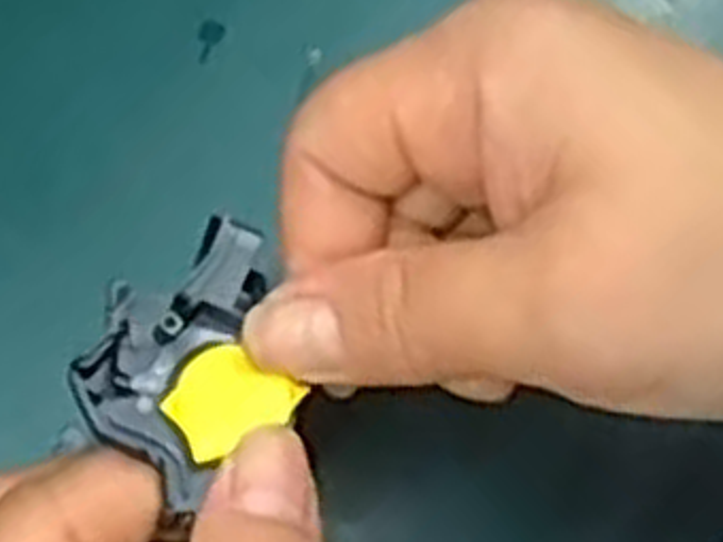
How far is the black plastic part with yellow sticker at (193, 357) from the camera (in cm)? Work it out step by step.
Edges: (76, 408), (264, 242)
True size ≈ 4.5 cm
Apparent size = √((264 − 76)² + (408 − 242)²) = 251 px
Focal length ≈ 1530 px
Depth = focal length × true size / apparent size = 1530 × 4.5 / 251 = 27.4 cm
